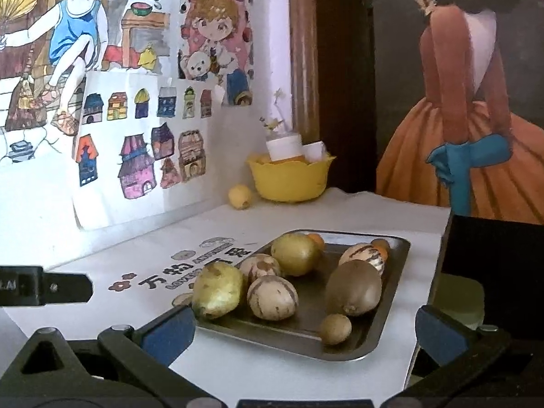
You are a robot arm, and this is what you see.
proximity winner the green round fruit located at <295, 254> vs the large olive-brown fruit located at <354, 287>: large olive-brown fruit
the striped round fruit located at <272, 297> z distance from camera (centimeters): 32.2
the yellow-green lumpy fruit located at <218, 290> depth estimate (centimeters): 31.8
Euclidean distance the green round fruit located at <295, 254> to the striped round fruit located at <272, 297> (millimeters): 98
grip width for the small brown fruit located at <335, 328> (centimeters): 2.7
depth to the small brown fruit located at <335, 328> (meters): 0.285
